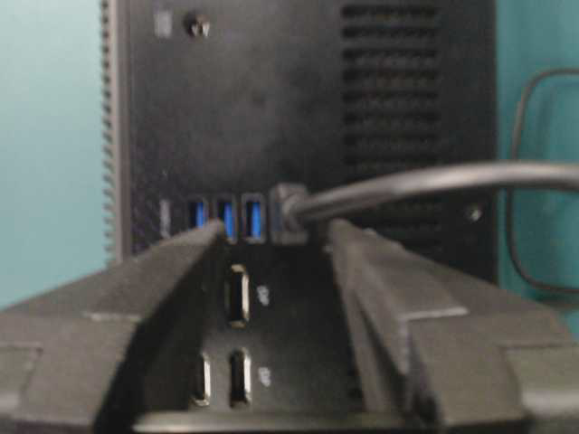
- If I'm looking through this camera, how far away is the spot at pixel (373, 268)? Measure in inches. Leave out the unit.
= 4.4
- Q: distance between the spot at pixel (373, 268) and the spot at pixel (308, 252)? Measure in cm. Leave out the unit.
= 5.8
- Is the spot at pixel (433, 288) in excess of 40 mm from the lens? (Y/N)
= Y
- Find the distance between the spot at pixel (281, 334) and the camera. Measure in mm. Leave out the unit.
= 167
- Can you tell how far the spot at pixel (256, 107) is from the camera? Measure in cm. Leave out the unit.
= 15.7
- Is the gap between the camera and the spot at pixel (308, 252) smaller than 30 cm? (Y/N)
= Y
